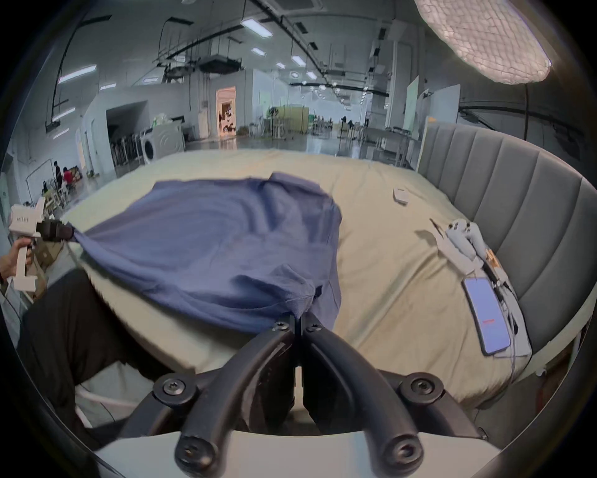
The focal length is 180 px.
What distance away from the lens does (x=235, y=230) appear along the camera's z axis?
31.3 cm

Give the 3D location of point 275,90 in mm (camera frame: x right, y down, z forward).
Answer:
(-954, -5950, 5406)

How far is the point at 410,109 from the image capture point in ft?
8.657

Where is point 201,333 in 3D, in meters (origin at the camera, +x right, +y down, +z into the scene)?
(-0.111, 0.108, 0.164)

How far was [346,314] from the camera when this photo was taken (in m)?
0.207

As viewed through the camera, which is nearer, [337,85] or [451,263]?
[451,263]

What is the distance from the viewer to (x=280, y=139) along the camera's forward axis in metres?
5.190

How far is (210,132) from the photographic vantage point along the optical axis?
6226 millimetres

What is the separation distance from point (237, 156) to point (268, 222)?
734 mm

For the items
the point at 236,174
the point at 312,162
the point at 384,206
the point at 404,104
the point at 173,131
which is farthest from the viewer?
the point at 404,104

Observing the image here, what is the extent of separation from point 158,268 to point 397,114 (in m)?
6.426

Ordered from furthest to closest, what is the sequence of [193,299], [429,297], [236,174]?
[236,174] → [429,297] → [193,299]

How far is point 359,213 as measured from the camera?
0.416 metres

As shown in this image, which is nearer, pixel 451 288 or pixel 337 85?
pixel 451 288

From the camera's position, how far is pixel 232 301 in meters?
0.170

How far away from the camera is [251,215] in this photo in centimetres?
35.4

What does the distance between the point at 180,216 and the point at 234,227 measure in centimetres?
15.3

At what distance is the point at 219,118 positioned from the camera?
5.871 m

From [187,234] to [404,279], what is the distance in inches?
15.58

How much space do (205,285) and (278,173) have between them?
37.0 cm

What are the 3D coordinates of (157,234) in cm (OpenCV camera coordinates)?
(-28.9, -0.9, 28.7)

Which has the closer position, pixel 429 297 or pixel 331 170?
pixel 429 297

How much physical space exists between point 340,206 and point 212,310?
0.374m
